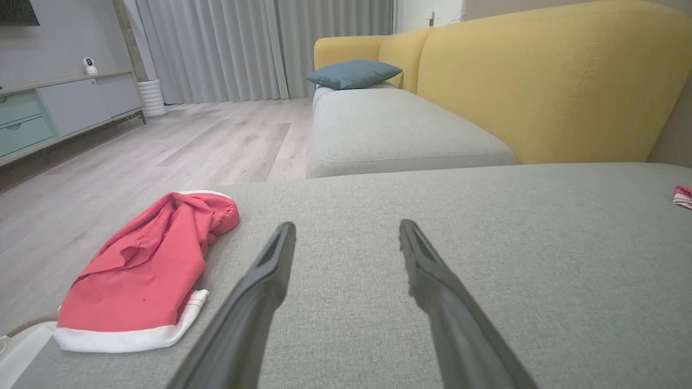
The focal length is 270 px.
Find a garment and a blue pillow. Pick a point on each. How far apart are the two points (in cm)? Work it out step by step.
Garment: pixel (133, 304), depth ≈ 24.7 cm
Blue pillow: pixel (359, 73), depth ≈ 162.3 cm
Gap in the image plane ≈ 95.9 cm
Depth gap = 162.3 − 24.7 = 137.6 cm
Straight-line distance = √(gap in the image plane² + depth gap²) = √(95.9² + 137.6²) = 167.7 cm
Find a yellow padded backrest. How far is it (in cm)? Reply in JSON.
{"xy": [563, 76], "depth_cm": 58.5}
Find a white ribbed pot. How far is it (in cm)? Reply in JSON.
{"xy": [150, 87], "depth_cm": 269.3}
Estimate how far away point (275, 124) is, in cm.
234.3
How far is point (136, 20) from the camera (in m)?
2.928
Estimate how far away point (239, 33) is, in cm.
318.4
